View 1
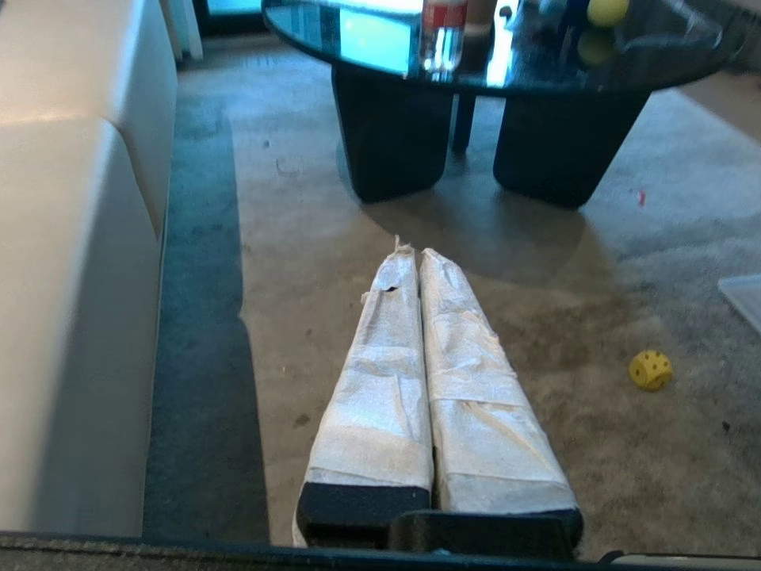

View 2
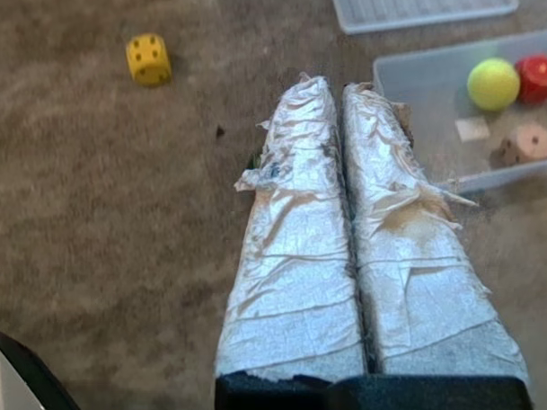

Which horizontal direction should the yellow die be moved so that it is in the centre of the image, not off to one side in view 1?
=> left
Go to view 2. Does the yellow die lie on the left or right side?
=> left
